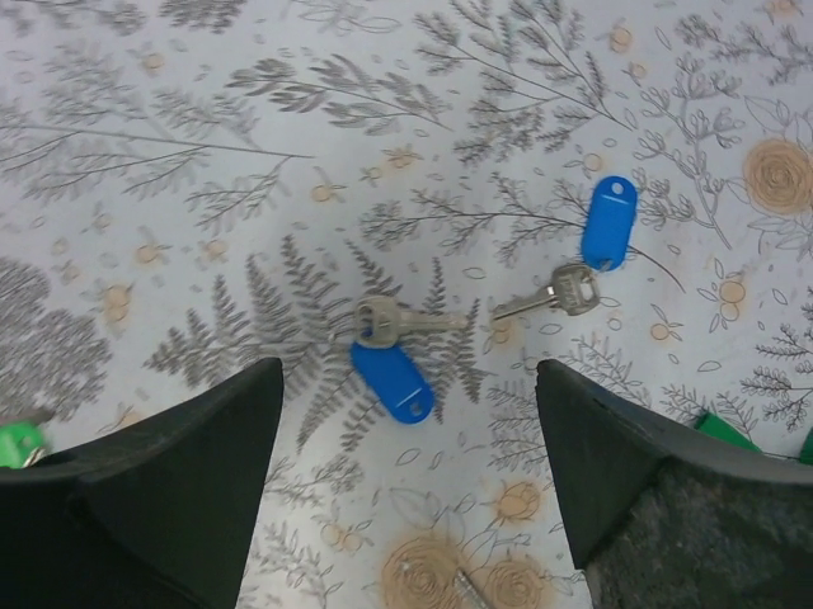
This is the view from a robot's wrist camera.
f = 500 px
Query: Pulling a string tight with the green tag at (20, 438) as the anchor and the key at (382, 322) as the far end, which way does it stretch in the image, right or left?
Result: right
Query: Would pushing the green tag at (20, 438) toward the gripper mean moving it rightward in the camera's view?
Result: yes
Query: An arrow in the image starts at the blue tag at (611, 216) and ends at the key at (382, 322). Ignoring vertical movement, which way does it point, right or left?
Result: left
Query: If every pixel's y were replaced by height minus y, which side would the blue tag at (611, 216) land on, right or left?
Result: right
